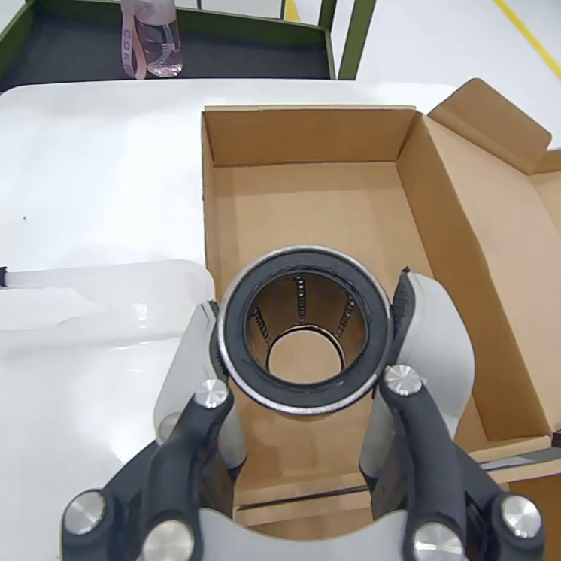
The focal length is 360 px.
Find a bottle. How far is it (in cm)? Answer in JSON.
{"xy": [149, 1], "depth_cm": 59.7}
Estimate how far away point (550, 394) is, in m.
0.245
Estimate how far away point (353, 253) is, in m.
0.350
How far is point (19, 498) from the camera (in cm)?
23.4
